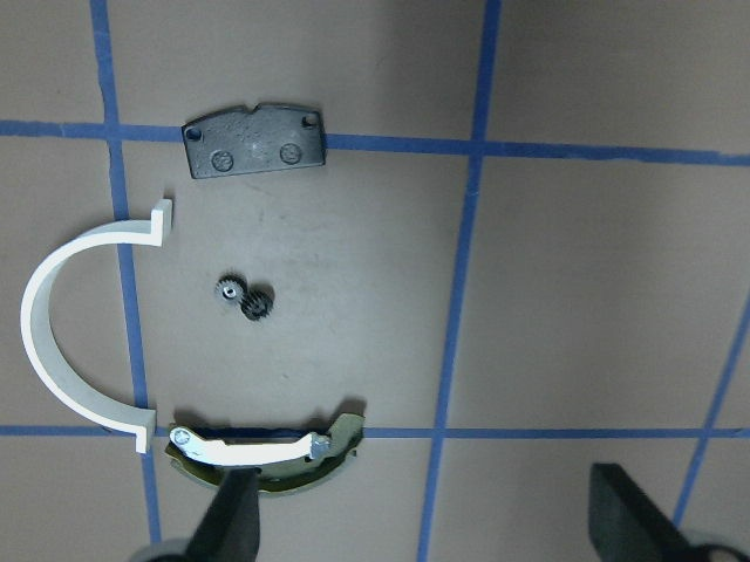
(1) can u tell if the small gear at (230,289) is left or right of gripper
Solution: Left.
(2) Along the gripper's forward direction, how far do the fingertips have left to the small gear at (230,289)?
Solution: 239 mm.
